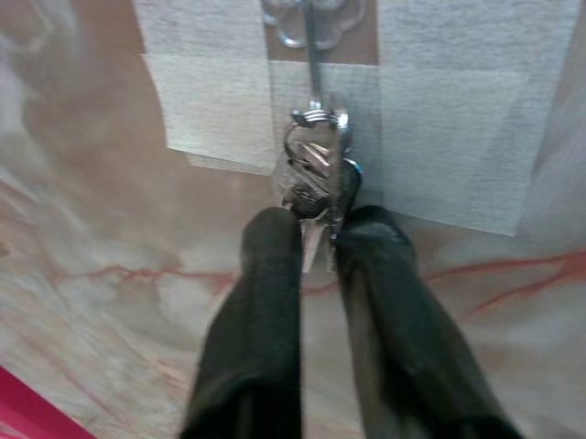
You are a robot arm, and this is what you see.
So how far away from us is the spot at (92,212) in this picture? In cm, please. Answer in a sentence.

The image puts the spot at (92,212) at a depth of 15.8 centimetres.

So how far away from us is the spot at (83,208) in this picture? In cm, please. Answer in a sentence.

The image puts the spot at (83,208) at a depth of 15.8 centimetres.

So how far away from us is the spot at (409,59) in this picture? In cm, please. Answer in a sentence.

The image puts the spot at (409,59) at a depth of 7.9 centimetres.

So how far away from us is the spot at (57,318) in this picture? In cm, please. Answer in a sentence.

The image puts the spot at (57,318) at a depth of 26.7 centimetres.

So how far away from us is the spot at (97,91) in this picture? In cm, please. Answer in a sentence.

The image puts the spot at (97,91) at a depth of 11.2 centimetres.

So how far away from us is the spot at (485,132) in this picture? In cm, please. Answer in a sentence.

The image puts the spot at (485,132) at a depth of 8.4 centimetres.

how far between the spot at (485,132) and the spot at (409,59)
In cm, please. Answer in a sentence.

Taking depth into account, the spot at (485,132) and the spot at (409,59) are 2.4 centimetres apart.

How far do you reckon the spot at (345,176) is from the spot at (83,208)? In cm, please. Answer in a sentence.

The real-world distance between the spot at (345,176) and the spot at (83,208) is approximately 11.9 centimetres.

